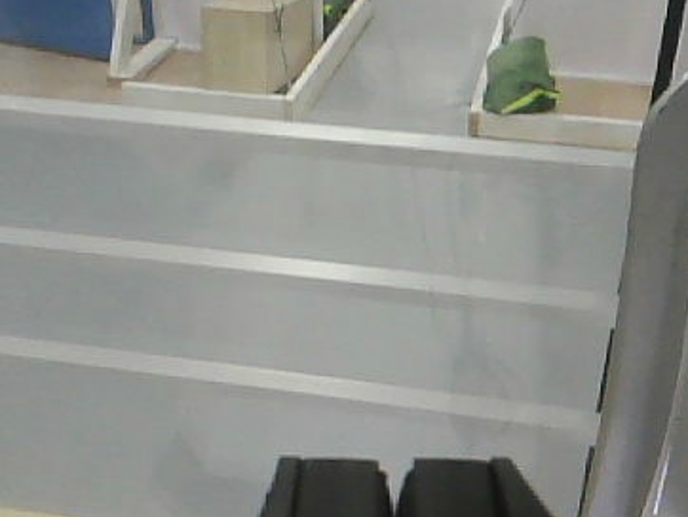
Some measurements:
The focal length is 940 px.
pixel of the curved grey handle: <660, 232>
